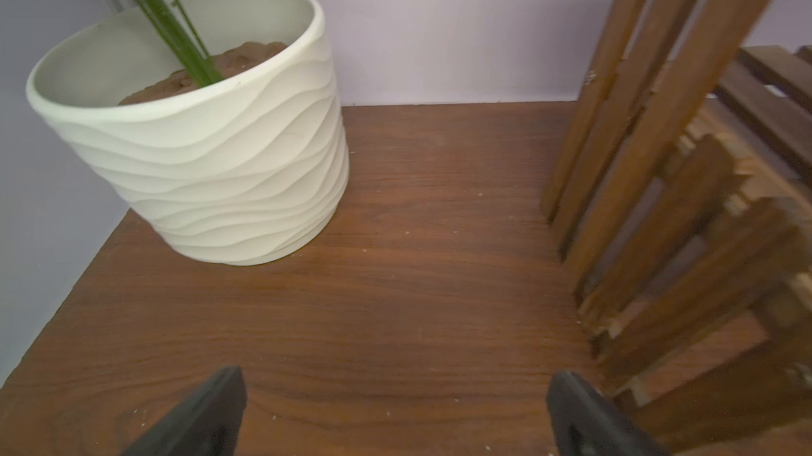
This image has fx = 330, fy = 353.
the rack at (682, 197) left/right from fingers:
Right: 5.6 inches
the white ribbed plant pot at (210, 167) approach depth from the gripper tips:
5.4 inches
fingertip aim correction toward the white ribbed plant pot at (210, 167):
Left: 4.8 inches; up: 0.1 inches
the rack at (682, 197) offset from the gripper tips along pointing direction:
3.1 inches
